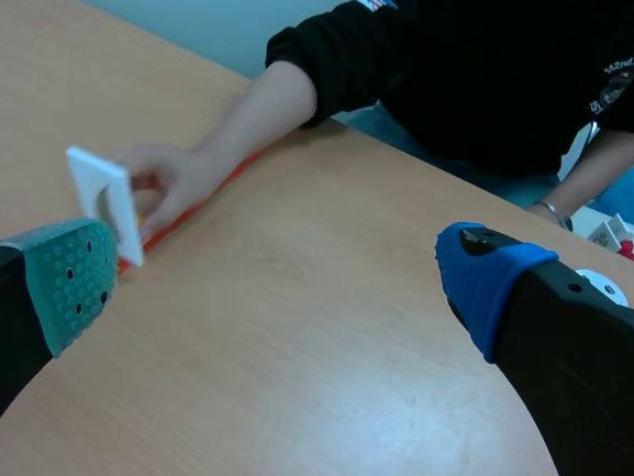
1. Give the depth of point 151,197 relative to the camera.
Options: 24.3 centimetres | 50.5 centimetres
50.5 centimetres
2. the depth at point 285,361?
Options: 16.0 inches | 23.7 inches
16.0 inches
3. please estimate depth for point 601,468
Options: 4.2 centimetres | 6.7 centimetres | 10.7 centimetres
6.7 centimetres
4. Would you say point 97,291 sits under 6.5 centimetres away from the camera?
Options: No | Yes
No
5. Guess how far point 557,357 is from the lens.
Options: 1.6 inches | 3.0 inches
3.0 inches
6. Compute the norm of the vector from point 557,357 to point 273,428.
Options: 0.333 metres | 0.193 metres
0.333 metres
